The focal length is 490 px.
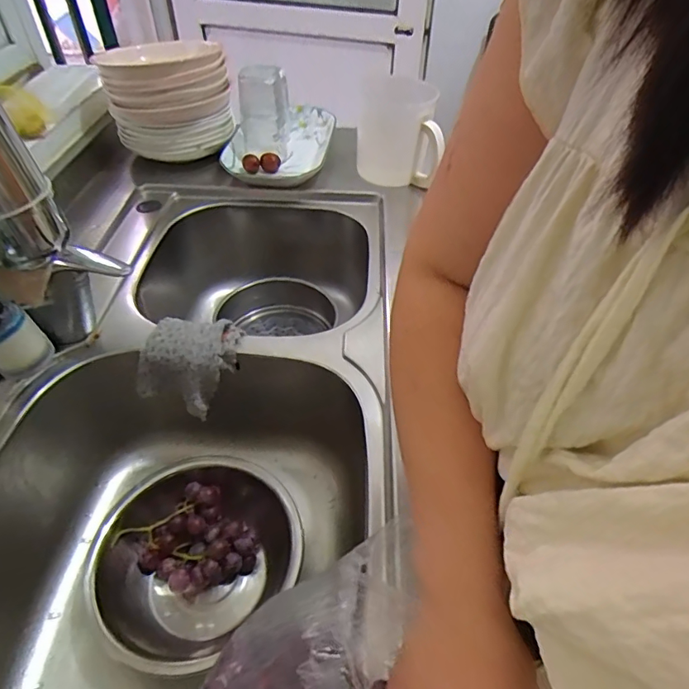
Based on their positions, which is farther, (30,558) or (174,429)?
(174,429)

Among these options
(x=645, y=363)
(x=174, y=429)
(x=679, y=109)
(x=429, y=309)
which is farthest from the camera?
(x=174, y=429)

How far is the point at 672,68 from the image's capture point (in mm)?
150

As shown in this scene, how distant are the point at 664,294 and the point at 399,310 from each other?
181 millimetres

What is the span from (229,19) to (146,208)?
1114 mm

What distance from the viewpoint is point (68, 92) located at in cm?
86.2

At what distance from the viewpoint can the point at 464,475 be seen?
0.30 metres

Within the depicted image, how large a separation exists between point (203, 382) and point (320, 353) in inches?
5.72

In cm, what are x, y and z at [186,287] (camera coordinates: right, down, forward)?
(-28.4, -10.2, 87.3)

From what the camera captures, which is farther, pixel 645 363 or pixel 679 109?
pixel 645 363

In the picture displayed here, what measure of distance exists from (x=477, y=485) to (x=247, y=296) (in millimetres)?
620

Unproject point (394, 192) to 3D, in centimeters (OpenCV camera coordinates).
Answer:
(8.4, -25.6, 81.7)

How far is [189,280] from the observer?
0.87m

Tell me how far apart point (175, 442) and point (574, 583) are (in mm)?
570

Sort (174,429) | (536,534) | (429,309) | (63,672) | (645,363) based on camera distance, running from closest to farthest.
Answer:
(645,363) → (536,534) → (429,309) → (63,672) → (174,429)

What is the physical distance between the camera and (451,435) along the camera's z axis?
1.014 feet

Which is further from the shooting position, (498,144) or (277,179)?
(277,179)

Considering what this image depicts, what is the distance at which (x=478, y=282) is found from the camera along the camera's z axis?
10.41 inches

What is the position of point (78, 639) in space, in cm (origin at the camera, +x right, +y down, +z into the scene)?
(-27.9, 30.9, 51.1)

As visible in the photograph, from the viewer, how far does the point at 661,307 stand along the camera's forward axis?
0.17 meters

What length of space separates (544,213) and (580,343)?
0.199ft

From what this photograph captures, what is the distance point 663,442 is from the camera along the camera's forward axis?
17.4cm

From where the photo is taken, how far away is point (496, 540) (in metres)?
0.28
